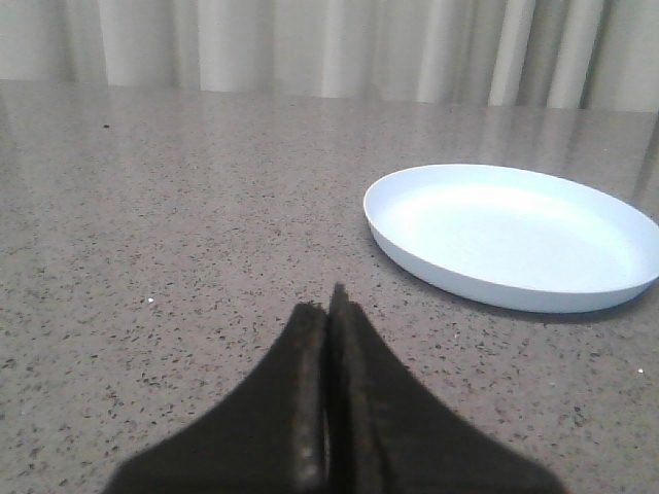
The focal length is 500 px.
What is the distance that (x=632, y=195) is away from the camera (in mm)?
426

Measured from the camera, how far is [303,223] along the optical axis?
1.135 feet

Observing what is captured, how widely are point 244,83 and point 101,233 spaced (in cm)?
45.4

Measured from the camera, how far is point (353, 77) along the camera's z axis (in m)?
0.723

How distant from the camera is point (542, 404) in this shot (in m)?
0.205

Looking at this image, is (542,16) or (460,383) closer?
(460,383)

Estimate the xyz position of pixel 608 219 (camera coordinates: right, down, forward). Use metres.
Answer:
(0.191, -0.003, 0.351)

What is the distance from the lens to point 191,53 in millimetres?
717

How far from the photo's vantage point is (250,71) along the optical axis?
28.33 inches

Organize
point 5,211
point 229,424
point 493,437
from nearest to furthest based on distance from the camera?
point 229,424
point 493,437
point 5,211

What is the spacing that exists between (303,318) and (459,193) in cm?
31.1

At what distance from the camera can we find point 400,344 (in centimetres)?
23.5

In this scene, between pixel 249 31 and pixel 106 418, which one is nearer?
pixel 106 418

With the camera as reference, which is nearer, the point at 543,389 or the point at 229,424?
the point at 229,424

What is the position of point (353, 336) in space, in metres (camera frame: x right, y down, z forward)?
(0.005, 0.022, 0.099)

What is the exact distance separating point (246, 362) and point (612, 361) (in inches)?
6.47

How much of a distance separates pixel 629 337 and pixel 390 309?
116 millimetres

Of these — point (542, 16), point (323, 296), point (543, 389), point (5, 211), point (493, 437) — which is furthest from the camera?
point (542, 16)

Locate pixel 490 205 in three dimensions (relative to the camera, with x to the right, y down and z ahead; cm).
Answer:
(12.3, -1.5, 39.0)

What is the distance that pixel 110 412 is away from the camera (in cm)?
19.2

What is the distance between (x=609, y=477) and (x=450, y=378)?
0.065m

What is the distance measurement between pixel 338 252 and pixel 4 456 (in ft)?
0.627

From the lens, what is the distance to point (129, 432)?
184mm
